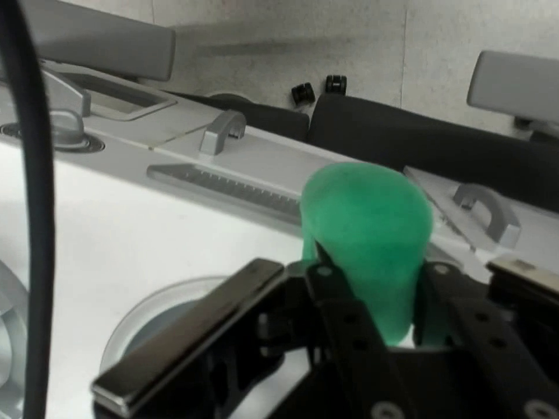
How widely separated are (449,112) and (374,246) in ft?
3.311

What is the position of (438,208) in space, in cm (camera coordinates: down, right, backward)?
(-0.1, 14.8, -39.3)

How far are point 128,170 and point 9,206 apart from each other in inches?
2.52

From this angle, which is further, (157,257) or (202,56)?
(202,56)

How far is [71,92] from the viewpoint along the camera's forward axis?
0.326 metres

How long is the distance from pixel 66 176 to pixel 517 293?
210 mm

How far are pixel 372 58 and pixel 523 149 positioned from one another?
1.738 feet

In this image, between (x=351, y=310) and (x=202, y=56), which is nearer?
(x=351, y=310)

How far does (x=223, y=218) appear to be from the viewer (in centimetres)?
22.1

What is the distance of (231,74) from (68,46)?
656mm

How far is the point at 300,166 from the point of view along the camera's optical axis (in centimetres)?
38.7

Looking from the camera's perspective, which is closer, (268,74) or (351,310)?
(351,310)

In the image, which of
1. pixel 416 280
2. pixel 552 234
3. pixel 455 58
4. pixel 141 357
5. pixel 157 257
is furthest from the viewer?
pixel 455 58

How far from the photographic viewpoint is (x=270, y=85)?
1.064 m

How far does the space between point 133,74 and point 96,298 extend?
10.80 inches

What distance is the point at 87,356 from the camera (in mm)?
256

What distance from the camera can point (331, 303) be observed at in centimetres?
10.4

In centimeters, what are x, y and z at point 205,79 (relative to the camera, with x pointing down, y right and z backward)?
(-32.8, -18.5, -107.8)

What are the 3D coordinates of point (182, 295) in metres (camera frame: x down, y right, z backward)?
(0.048, -0.054, -0.238)

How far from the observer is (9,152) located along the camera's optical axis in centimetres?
22.2

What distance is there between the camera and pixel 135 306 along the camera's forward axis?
24.4 centimetres

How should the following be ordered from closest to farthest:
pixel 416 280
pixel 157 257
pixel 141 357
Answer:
pixel 141 357, pixel 416 280, pixel 157 257

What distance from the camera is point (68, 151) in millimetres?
255
